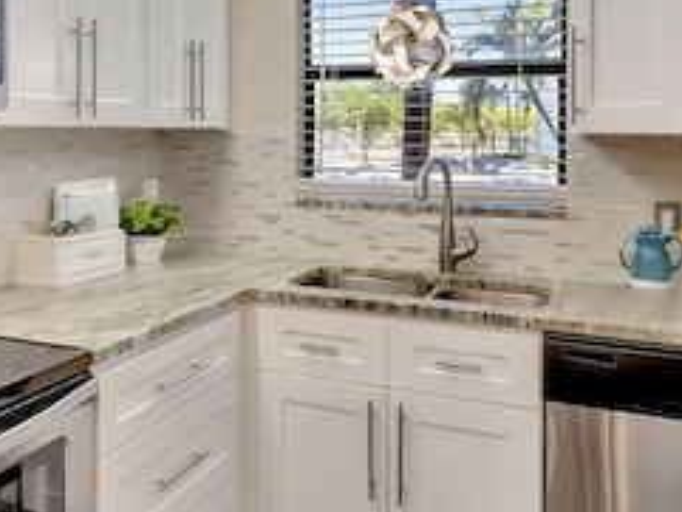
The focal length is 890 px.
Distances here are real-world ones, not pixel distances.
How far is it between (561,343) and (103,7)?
1534 mm

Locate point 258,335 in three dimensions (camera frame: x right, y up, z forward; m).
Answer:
(-0.26, -0.23, 2.70)

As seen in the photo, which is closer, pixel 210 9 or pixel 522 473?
pixel 522 473

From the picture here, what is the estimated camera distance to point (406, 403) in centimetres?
258

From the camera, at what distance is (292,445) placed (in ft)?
8.90

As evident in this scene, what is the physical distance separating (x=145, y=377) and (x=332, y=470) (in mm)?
767

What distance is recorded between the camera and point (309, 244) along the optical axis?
3359mm

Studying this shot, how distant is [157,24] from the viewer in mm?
2774

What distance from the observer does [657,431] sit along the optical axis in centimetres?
239

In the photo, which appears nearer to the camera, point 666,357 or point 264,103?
point 666,357

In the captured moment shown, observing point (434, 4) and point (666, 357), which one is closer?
point (666, 357)

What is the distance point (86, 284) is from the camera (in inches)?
104

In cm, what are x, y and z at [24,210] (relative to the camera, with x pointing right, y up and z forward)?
(-98, 13, 263)

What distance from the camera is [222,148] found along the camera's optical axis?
11.3ft

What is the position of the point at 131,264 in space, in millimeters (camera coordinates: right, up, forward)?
(-724, -30, 3012)

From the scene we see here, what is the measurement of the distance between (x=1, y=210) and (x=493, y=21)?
1.79 m

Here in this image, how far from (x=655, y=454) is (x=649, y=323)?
0.30m

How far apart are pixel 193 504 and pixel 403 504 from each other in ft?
1.90

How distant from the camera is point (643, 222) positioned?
3.01 meters

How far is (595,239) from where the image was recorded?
121 inches

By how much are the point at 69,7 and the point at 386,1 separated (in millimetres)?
1359
